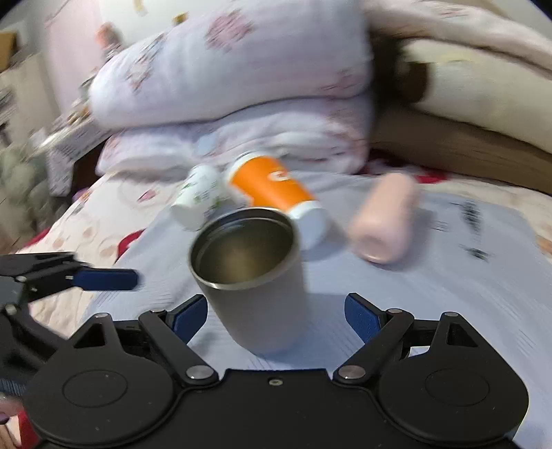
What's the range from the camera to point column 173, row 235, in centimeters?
About 35.3 centimeters from the camera.
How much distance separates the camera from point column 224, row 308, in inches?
Its depth is about 6.1 inches.
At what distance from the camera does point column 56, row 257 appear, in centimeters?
It's roughly 15.1 centimeters from the lens.
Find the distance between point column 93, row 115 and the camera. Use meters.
Maybe 0.450 meters.
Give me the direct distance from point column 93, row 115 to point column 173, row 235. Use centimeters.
approx 42.7 centimeters
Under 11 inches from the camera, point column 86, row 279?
yes
